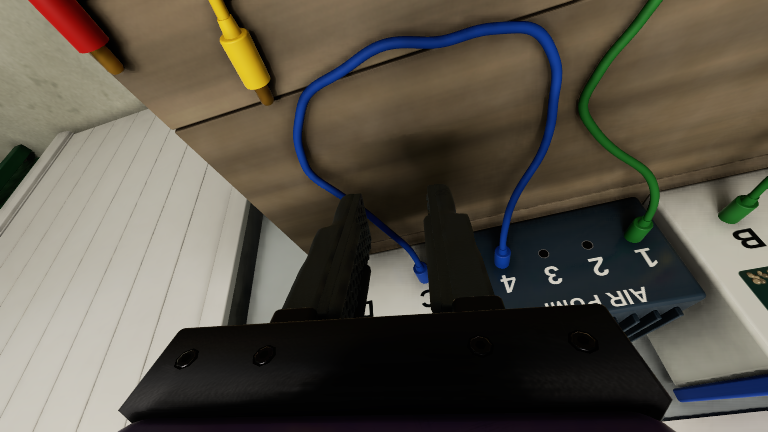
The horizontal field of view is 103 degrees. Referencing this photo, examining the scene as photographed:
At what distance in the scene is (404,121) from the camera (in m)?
0.218

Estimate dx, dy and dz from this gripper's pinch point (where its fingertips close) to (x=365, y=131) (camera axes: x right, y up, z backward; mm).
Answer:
(-20, 60, -69)

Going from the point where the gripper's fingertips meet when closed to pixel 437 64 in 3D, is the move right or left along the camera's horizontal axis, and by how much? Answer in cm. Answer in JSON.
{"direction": "right", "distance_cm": 2.6}

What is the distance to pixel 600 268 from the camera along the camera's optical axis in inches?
11.61

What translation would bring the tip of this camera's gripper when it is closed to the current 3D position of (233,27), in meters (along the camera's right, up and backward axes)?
(-0.080, 0.091, 0.003)

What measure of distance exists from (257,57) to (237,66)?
1.1 centimetres

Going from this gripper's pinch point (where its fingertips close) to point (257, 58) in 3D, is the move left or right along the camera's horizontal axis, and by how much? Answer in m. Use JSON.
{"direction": "left", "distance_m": 0.074}

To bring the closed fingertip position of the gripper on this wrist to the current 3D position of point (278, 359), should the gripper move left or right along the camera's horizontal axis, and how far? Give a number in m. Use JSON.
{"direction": "left", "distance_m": 0.028}

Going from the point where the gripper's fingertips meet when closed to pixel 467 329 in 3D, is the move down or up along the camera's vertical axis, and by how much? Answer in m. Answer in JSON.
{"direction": "down", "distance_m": 0.024}

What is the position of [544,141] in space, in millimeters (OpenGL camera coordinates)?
(115, 53, -221)

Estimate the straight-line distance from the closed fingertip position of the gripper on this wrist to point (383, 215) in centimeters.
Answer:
15.8

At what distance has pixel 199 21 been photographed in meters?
0.155

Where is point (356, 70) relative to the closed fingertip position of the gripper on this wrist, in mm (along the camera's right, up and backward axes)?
(-23, 86, -32)

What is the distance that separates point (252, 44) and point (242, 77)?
0.018 m

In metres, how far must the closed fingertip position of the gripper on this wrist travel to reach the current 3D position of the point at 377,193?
0.130

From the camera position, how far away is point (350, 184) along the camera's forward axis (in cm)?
26.8

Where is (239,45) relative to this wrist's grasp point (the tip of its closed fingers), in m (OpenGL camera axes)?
(-0.079, 0.084, 0.000)

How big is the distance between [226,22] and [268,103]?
4.5 cm

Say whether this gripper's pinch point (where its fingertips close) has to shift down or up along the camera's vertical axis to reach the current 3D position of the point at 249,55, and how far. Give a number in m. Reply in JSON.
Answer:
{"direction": "up", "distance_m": 0.082}

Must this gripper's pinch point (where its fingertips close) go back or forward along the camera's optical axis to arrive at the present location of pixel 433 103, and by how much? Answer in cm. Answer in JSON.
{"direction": "forward", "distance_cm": 5.5}
